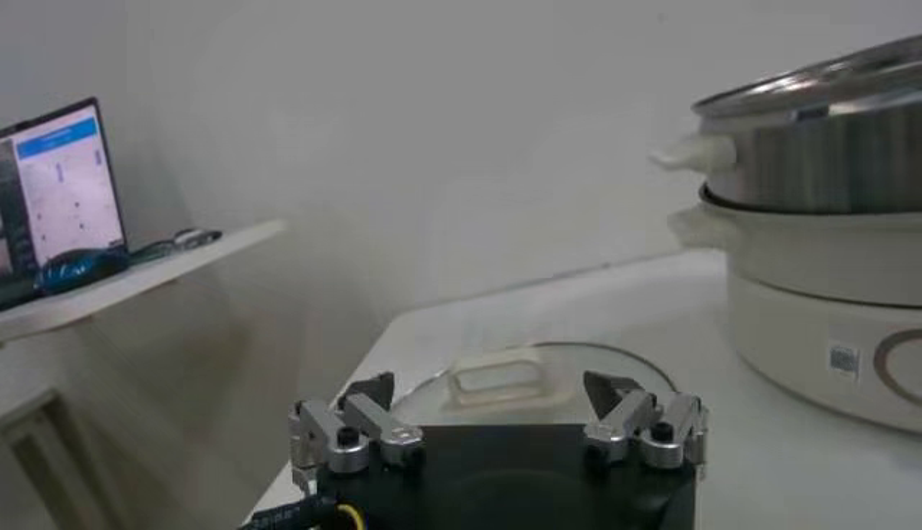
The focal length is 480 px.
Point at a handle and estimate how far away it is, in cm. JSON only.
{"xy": [504, 376], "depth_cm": 44.0}
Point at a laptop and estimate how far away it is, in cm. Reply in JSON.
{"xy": [59, 200], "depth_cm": 73.5}
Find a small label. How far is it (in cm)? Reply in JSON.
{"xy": [843, 353], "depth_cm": 29.2}
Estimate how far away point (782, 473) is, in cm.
29.1
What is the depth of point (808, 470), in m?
0.29
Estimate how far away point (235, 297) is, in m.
0.85
